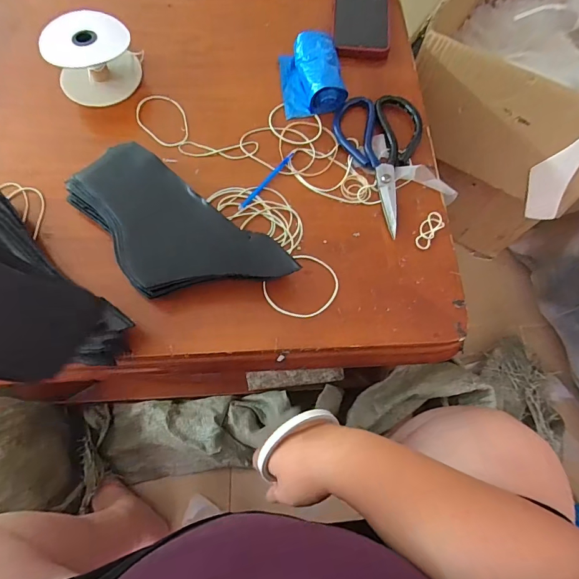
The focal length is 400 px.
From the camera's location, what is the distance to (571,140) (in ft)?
1.822

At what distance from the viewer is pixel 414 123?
490 mm

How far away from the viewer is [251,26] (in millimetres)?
558

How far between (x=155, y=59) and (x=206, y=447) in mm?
573

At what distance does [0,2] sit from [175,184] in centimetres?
45.7

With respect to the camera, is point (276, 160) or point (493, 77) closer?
point (276, 160)

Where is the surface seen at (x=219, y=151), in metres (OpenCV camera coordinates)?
(-0.084, -0.166, 0.482)

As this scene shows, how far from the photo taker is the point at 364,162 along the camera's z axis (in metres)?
0.472

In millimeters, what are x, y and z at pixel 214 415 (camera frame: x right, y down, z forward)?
(-125, 209, 663)

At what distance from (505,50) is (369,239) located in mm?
542

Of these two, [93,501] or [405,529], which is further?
[93,501]

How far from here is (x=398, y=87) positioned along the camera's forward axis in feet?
1.728

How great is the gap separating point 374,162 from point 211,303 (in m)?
0.250

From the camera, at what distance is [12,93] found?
51.1cm

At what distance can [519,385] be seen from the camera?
72.0 centimetres

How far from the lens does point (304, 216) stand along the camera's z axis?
0.450 metres

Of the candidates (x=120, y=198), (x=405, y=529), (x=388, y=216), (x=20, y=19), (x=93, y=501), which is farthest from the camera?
(x=93, y=501)

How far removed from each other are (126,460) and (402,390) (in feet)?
1.654

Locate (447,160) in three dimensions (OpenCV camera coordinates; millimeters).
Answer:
(257, -211, 647)

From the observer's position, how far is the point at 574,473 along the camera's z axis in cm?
77.7

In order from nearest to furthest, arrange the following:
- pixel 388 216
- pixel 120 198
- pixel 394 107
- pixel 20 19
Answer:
pixel 120 198, pixel 388 216, pixel 394 107, pixel 20 19

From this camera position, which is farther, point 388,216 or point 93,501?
point 93,501

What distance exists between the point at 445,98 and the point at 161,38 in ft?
1.360
